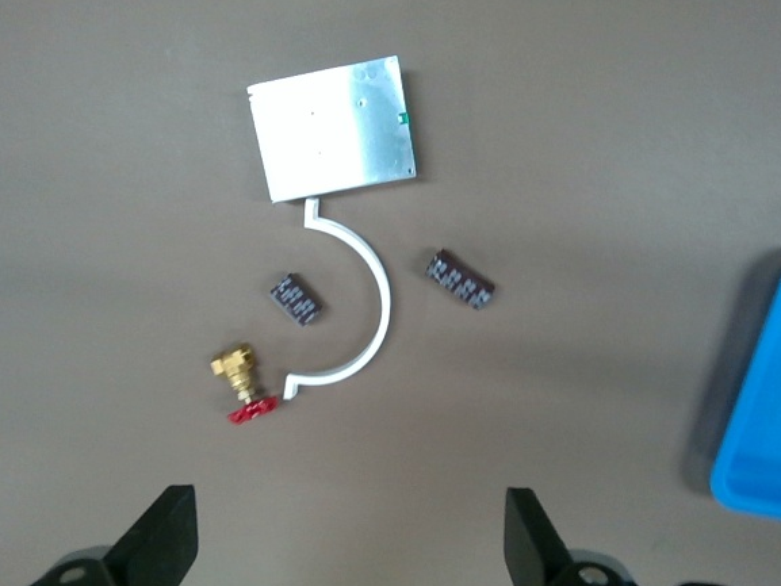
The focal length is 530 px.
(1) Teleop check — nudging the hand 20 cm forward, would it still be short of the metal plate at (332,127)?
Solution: yes
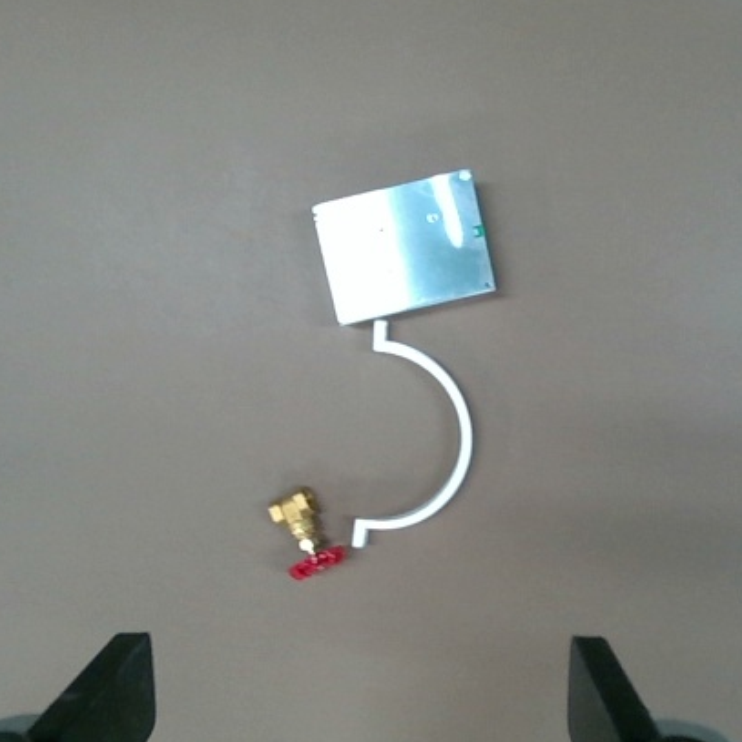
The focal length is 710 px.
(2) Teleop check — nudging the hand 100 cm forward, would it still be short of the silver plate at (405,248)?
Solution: no
